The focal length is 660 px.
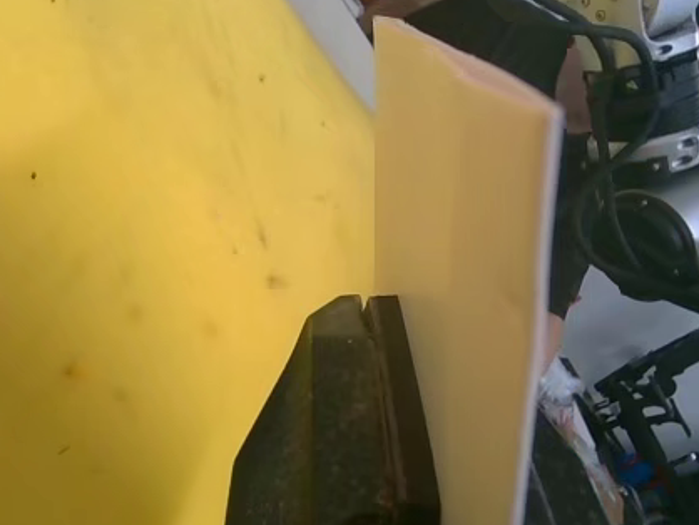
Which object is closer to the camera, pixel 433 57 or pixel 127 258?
pixel 433 57

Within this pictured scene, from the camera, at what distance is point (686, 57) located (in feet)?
1.166

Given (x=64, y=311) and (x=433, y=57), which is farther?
(x=64, y=311)

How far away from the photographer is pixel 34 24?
0.157 m

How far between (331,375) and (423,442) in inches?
0.47

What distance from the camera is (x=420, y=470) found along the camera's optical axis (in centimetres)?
6.1

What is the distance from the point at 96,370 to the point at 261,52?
20.6cm

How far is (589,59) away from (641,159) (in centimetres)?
6.4

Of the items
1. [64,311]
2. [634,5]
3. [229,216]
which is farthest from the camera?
[634,5]

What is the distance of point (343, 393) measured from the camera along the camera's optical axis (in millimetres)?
67

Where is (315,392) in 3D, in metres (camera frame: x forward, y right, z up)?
(0.067, -0.004, -0.013)

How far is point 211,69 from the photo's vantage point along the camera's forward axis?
0.240m

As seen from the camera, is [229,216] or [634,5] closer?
[229,216]

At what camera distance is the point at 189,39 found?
0.772 ft

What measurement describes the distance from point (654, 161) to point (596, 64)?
0.065 m

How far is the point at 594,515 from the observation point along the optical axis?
60mm

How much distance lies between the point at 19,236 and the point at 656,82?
13.08 inches

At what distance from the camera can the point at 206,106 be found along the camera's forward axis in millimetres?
223

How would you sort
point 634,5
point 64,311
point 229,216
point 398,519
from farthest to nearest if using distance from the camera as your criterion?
point 634,5
point 229,216
point 64,311
point 398,519

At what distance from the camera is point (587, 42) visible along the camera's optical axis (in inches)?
13.80

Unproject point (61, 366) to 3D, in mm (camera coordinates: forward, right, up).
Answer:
(118, -52, -19)

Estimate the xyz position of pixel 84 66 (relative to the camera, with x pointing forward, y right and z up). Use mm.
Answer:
(169, -69, 51)

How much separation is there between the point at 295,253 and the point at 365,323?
0.155 m
